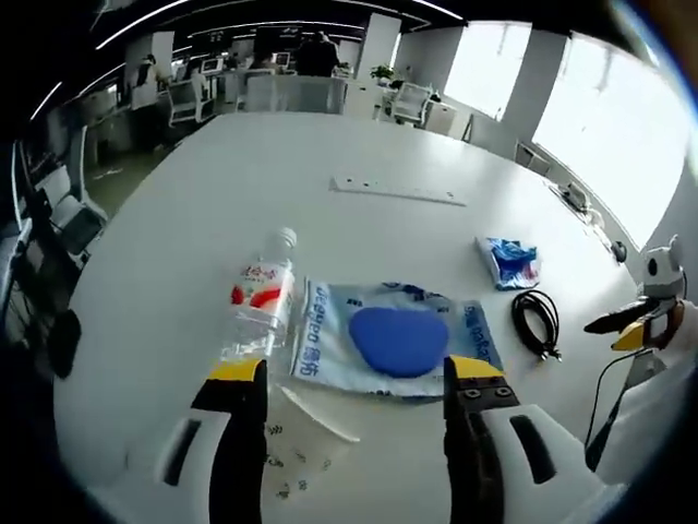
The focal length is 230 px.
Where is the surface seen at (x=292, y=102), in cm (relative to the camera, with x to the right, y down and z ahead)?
(-26.6, -66.6, 78.5)

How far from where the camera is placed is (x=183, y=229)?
268 mm

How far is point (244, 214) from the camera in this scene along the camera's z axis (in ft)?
1.019

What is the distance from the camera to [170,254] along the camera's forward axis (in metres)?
0.236

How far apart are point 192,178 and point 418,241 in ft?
1.450

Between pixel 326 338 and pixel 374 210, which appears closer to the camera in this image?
pixel 326 338

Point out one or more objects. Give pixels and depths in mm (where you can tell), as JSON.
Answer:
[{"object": "black cable coil", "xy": [538, 323]}, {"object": "blue wipes pack", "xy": [510, 262], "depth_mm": 322}, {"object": "paper cup", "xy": [309, 413], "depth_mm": 161}, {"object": "plastic bottle", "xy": [260, 298], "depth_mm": 170}]

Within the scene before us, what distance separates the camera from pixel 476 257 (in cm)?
34.3

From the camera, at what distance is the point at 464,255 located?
338mm

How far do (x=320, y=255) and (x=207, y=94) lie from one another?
318.1 centimetres

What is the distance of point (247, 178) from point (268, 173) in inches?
1.76

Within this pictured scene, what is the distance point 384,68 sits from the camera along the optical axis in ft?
8.393

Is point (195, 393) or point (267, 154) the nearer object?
point (195, 393)

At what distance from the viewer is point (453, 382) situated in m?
0.083

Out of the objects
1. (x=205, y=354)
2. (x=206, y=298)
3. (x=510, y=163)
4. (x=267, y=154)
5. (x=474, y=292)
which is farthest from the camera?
(x=510, y=163)

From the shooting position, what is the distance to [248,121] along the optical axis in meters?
0.624

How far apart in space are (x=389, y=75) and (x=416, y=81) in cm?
215.4

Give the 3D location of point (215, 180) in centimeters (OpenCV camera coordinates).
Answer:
(-26.6, -14.9, 36.0)
